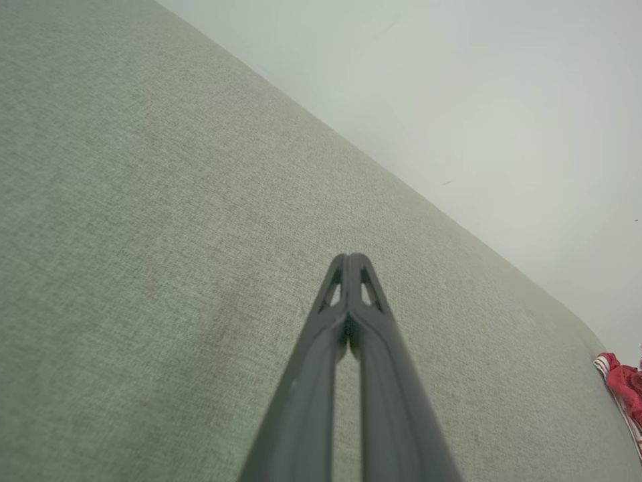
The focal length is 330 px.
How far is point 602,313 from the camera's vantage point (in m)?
0.770

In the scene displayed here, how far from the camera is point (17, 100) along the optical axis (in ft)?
0.510

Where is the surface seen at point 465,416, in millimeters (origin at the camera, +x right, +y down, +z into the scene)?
(91, 110, 200)

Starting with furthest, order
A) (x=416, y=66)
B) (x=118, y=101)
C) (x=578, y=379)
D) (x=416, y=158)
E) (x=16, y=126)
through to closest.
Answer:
(x=416, y=158)
(x=416, y=66)
(x=578, y=379)
(x=118, y=101)
(x=16, y=126)

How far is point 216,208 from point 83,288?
7.5 centimetres

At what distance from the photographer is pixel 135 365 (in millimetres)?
121

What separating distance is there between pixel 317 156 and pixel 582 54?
0.477 meters

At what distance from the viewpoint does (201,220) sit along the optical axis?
17.3cm

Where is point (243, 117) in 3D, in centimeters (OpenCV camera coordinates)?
(-6.2, -9.8, 26.0)

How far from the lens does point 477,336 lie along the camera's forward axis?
0.260 m

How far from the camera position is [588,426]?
28.7 cm

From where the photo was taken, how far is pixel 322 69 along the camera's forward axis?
1.638 ft

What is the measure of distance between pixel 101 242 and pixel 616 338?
3.795 feet

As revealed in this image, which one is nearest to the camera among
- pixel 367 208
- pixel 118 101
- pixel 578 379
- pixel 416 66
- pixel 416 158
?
pixel 118 101

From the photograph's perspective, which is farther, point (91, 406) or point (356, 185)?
point (356, 185)

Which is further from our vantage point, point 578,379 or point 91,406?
point 578,379

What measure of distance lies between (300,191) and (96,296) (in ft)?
0.466

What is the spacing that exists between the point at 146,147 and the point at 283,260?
0.097 m

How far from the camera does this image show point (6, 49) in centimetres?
17.2

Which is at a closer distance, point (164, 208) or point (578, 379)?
point (164, 208)

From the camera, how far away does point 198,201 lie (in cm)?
17.9

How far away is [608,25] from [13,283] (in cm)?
69.3

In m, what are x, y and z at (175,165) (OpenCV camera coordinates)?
(-0.081, -0.042, 0.186)
